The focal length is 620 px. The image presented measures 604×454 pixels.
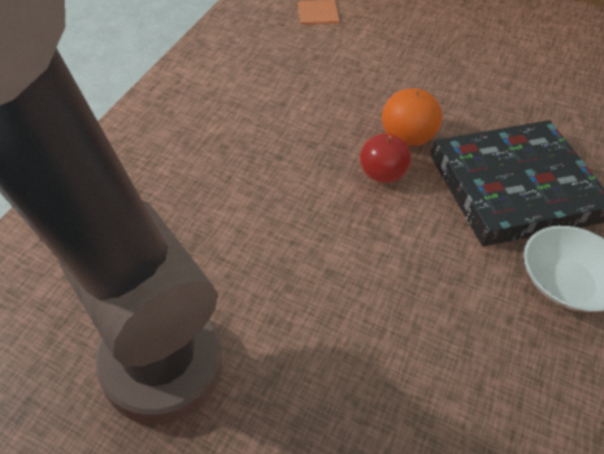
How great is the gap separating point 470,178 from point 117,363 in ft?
1.659

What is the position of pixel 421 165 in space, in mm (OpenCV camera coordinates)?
(170, -88, 906)

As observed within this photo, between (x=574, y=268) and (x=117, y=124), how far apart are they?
0.667 metres

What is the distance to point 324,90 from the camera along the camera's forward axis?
3.283 feet

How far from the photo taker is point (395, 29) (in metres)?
1.110

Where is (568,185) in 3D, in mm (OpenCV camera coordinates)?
(346, -56, 847)

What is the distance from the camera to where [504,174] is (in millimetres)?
854

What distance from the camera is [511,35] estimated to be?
1.106 meters

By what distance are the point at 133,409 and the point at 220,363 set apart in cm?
10.3

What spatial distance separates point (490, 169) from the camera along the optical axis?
85.8cm

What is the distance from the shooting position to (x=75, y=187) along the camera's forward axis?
0.384m

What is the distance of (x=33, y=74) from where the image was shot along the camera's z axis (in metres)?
0.292

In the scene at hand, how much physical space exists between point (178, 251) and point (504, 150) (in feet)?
1.744

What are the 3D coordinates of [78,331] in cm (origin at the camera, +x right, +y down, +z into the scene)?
(-26.3, 12.3, 72.0)

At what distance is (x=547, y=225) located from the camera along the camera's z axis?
82.2 centimetres

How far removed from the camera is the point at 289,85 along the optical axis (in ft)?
3.300

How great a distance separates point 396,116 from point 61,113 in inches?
23.81
